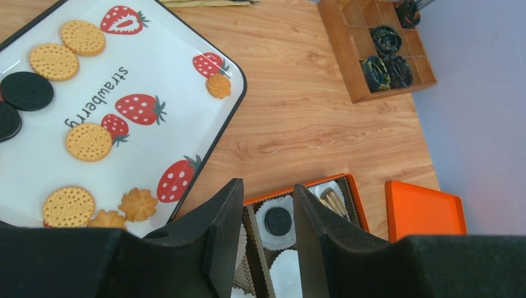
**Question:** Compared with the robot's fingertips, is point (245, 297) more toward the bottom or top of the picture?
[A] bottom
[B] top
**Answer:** A

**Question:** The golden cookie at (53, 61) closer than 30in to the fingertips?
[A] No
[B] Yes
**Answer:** B

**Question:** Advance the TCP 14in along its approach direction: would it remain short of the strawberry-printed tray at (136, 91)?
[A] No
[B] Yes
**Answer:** A

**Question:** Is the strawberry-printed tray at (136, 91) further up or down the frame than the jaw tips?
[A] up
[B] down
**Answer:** A

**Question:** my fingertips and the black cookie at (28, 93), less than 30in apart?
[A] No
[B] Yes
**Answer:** B

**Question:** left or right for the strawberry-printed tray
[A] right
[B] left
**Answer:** B

